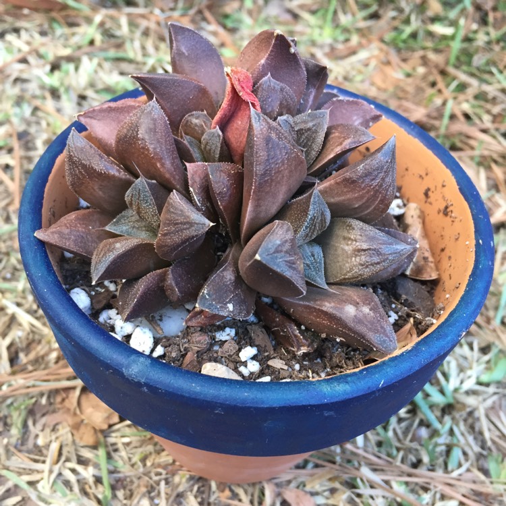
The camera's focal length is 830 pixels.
Jaw opening for the brown leaf @ (x=268, y=173), in centimetres? Number only. 1.4
The pot rim @ (x=254, y=388) width, in centimetres? Number only. 10.4
Checking: how far is the succulent plant @ (x=238, y=196) from the flower pot @ (x=251, y=407), in centimetres? Number only. 5.1
Not the length, the width: how wide is the flower pot @ (x=251, y=407), in centimetres? Number only. 10.1
Quick check: width of the succulent plant @ (x=238, y=196), in centimetres? Number only. 8.9
What's the camera depth reading for the brown leaf @ (x=268, y=173), in centimetres? Number only. 19.2
